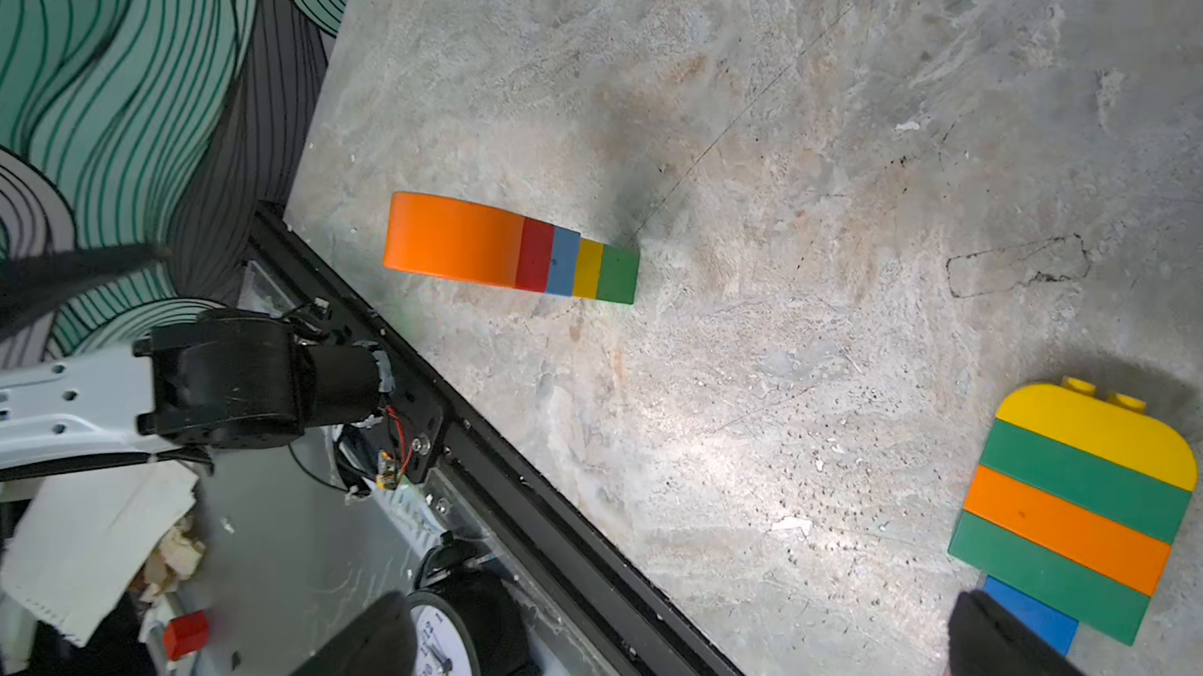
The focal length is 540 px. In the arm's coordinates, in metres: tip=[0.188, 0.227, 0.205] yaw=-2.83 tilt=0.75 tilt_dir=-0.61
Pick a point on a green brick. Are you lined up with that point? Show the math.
Green brick: pixel (1037, 572)
Going straight down, the gripper lands at: (873, 471)
Gap right in the image ≈ 0.065 m
Gap up in the image ≈ -0.027 m
Image right, in the arm's axes = (cos(yaw), sin(yaw)) = (cos(-2.83), sin(-2.83)) = (-0.952, -0.307)
Image up, in the arm's axes = (-sin(yaw), cos(yaw)) = (0.307, -0.952)
Move = gap right * image right + gap up * image up = 0.065 * (-0.952, -0.307) + (-0.027) * (0.307, -0.952) = (-0.070, 0.006) m
Goal = tip + move = (0.188, 0.227) + (-0.070, 0.006) = (0.118, 0.233) m
Distance to move = sqrt((-0.070)^2 + 0.006^2) = 0.070 m
Lined up (within 0.02 m)? 0.070 >= 0.02, so no
